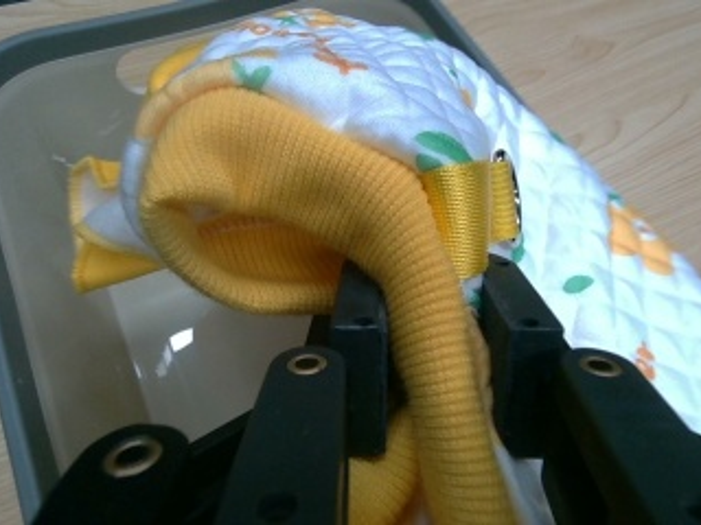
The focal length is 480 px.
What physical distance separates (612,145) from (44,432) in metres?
0.32

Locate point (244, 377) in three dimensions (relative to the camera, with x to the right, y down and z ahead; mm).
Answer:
(-47, 51, 214)

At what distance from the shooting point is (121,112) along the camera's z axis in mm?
215

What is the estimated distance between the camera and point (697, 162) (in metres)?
0.29

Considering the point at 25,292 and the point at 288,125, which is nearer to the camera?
the point at 288,125

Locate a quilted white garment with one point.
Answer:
[592,230]

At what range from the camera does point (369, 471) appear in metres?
0.08

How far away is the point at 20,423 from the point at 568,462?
123 millimetres

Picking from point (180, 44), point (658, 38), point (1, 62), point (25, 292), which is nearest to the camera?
point (25, 292)

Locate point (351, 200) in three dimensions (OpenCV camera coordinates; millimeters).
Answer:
(0, -11, 84)

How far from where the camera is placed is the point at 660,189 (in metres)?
0.28

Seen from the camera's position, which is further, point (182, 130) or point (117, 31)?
point (117, 31)

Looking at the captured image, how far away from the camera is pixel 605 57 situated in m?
0.33

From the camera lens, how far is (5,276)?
14.2cm

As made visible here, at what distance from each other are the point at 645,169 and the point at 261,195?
28.6 centimetres

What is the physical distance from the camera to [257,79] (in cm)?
8.4

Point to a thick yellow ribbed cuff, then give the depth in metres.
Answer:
(353, 206), 0.084 metres

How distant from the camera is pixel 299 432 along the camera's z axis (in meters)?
0.06
